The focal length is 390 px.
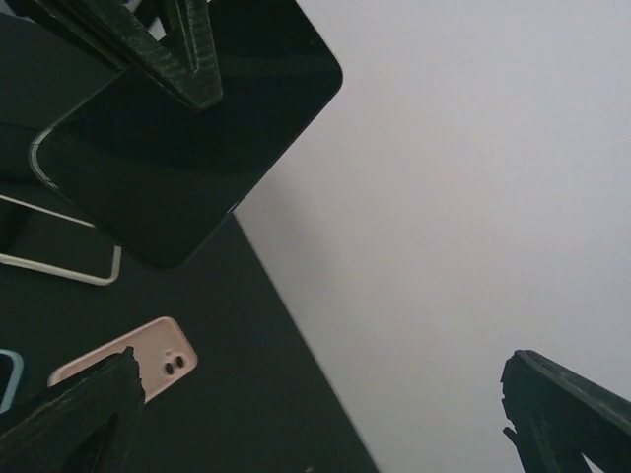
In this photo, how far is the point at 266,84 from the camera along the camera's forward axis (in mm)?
190

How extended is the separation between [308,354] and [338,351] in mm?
54

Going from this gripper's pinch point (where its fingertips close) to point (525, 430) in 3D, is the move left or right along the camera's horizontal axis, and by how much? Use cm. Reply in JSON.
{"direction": "right", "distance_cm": 4.5}

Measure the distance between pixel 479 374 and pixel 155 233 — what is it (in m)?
0.535

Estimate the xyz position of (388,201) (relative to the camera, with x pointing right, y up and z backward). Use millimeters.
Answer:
(117, 55, -584)

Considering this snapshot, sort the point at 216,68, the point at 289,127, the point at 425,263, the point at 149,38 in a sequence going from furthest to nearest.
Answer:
the point at 425,263
the point at 289,127
the point at 216,68
the point at 149,38

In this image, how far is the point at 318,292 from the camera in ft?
2.171

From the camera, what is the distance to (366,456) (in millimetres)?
642

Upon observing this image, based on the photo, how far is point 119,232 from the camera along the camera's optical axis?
0.153 metres

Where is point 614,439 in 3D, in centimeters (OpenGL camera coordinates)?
(4.8, -3.2, -6.0)

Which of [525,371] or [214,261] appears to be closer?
[525,371]

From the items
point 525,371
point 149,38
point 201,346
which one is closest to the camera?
point 525,371

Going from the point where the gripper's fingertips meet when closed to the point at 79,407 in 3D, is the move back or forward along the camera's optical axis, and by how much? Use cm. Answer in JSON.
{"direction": "back", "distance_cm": 2.5}

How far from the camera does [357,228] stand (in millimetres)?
613

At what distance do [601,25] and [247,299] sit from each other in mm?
582

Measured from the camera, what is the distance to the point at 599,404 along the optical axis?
0.214ft

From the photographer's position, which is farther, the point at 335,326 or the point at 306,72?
the point at 335,326

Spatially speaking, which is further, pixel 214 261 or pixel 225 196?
pixel 214 261

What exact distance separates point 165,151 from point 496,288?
0.491 meters

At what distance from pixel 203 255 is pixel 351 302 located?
24.9cm

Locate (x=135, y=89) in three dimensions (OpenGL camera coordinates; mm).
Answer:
(-72, 61, -156)

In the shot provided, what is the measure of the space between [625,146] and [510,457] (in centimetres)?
44.0

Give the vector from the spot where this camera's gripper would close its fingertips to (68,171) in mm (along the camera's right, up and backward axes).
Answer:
(-94, 58, -48)

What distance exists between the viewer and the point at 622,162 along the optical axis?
43.9 centimetres

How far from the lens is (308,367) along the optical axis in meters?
0.652

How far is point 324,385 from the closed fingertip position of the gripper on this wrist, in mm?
605

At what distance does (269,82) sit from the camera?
19.1 centimetres
